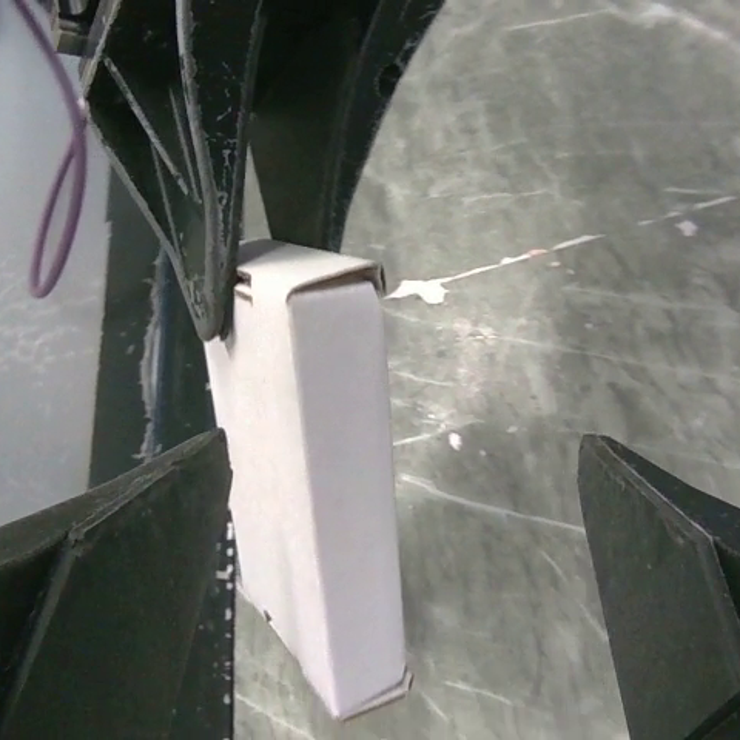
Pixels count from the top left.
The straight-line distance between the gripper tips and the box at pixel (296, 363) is 34 mm.
